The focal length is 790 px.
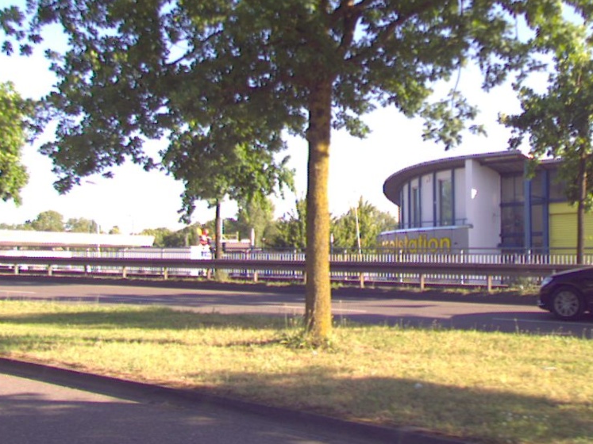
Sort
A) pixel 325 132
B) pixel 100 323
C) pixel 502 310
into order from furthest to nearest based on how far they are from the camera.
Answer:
pixel 502 310
pixel 100 323
pixel 325 132

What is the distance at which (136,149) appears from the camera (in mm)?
10218

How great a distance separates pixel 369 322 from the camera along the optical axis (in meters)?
12.0

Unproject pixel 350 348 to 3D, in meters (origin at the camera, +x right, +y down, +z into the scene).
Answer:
(0.64, 1.45, 9.25)

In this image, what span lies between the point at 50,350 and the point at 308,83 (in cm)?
477

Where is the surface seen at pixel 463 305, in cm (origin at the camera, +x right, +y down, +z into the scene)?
(370, 181, 1722)

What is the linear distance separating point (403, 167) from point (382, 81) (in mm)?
27139

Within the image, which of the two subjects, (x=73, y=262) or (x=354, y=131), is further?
(x=73, y=262)

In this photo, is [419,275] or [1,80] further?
[419,275]

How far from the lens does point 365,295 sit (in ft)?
67.5

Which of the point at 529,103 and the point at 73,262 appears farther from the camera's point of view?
the point at 73,262

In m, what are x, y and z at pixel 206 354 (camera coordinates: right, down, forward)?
(-1.05, 1.53, 9.57)

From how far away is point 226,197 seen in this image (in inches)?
1101

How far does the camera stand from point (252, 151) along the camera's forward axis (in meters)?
11.9

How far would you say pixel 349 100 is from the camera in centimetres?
1065

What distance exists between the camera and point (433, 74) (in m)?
8.35

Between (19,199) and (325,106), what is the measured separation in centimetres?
2619

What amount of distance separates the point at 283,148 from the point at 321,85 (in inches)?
111

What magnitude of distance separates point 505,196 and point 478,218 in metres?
2.66

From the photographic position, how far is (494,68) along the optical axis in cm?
838

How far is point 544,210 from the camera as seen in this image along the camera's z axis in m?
33.6

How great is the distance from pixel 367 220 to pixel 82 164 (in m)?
45.4

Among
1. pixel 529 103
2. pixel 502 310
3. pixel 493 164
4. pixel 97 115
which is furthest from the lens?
pixel 493 164
